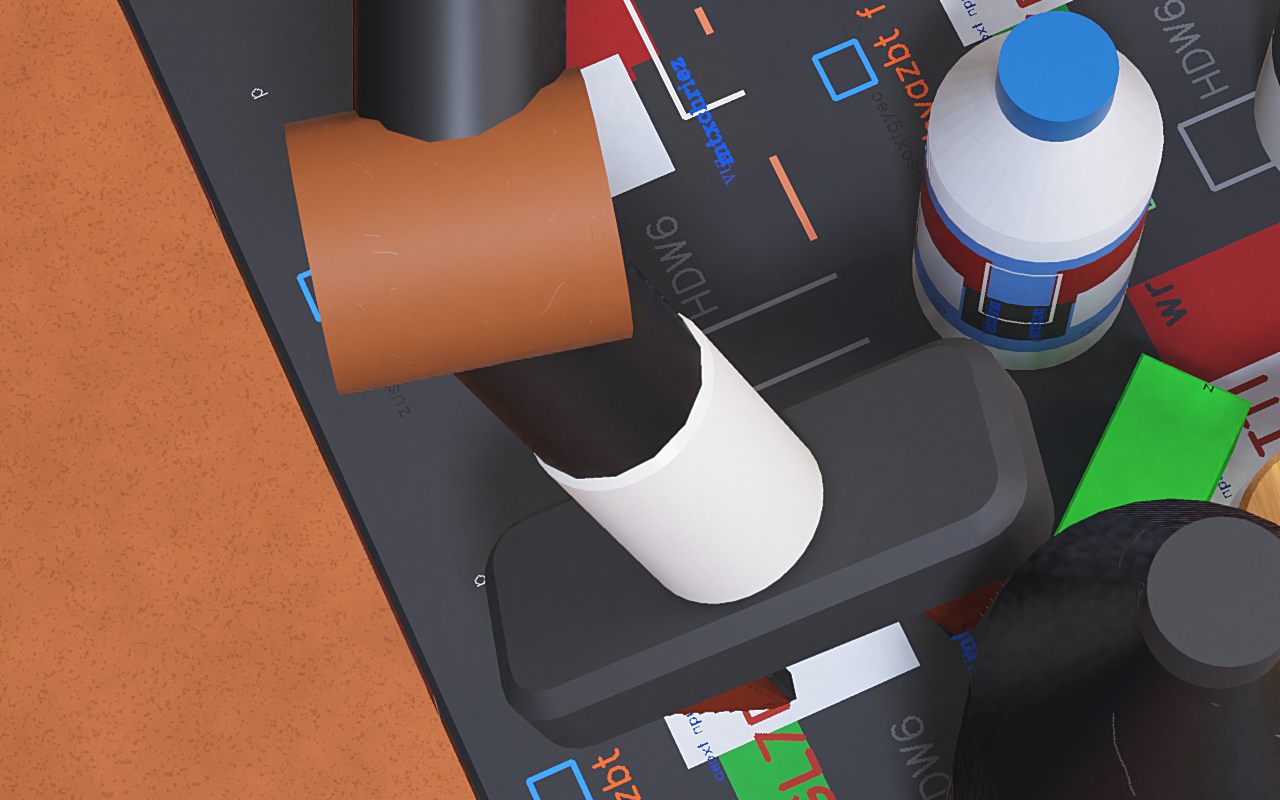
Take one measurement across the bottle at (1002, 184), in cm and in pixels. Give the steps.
Real span ~ 5.9 cm
Edge pixels: (923, 172), (1148, 207)
Span in the image = sqrt((1148 - 923)**2 + (207 - 172)**2) = 228 px
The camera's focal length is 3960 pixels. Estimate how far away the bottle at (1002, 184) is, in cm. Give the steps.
Depth = focal length * real span / span in the image = 3960 * 5.9 / 228 = 102.5 cm
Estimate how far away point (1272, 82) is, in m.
1.09
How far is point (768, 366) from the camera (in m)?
1.11
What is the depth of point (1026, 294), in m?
1.05
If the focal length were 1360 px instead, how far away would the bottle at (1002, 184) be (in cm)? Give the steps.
Depth = focal length * real span / span in the image = 1360 * 5.9 / 228 = 35.2 cm
